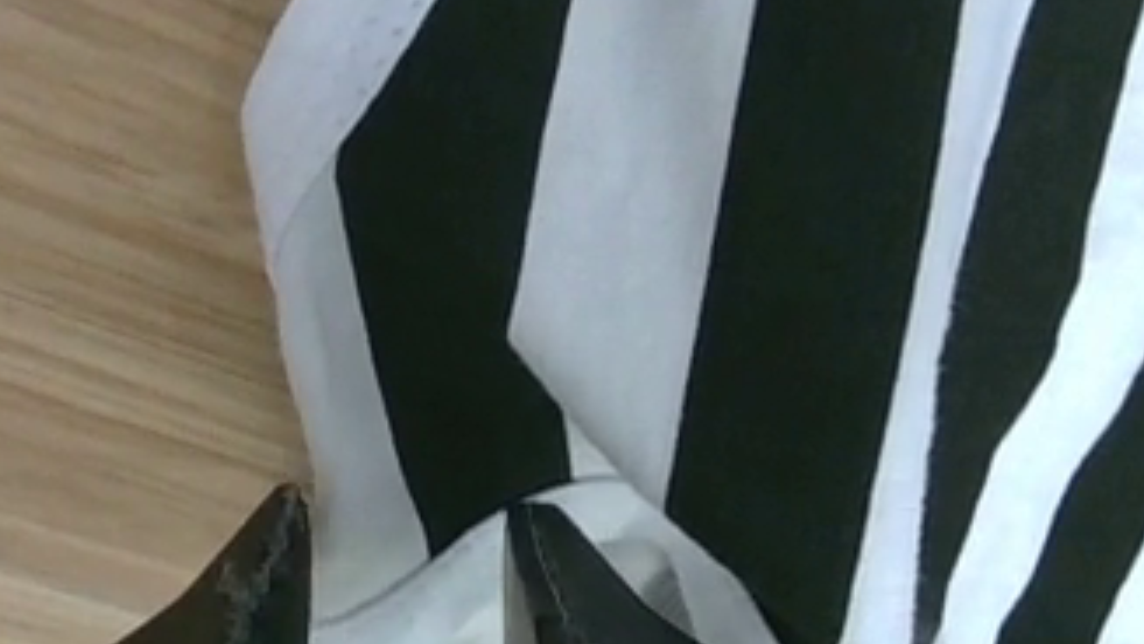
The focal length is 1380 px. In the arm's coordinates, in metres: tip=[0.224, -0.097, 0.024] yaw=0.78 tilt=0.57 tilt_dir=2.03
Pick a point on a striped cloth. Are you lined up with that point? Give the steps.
Striped cloth: pixel (904, 110)
Where the gripper would land: (396, 495)
Gap right in the picture ≈ 0.056 m
Gap up in the picture ≈ 0.044 m
Picture right, in the arm's axes = (cos(yaw), sin(yaw)) = (cos(0.78), sin(0.78)) = (0.711, 0.703)
Picture up, in the arm's axes = (-sin(yaw), cos(yaw)) = (-0.703, 0.711)
Move = gap right × picture right + gap up × picture up = 0.056 × (0.711, 0.703) + 0.044 × (-0.703, 0.711) = (0.009, 0.071) m
New position = tip + move = (0.224, -0.097) + (0.009, 0.071) = (0.233, -0.026) m
Distance to move = √(0.009² + 0.071²) = 0.072 m
Lined up (within 0.02 m)? 0.072 ≥ 0.02, so no
